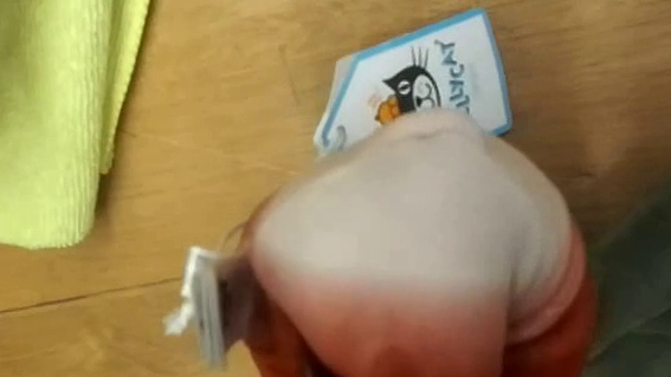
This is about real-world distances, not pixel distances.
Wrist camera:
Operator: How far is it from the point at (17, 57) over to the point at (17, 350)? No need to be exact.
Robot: Approximately 13 cm.
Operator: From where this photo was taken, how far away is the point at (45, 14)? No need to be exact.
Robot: Roughly 23 cm.
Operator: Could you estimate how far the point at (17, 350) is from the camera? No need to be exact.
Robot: The camera is 31 cm from the point at (17, 350).
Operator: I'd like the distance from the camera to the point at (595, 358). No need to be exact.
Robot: The depth is 24 cm.
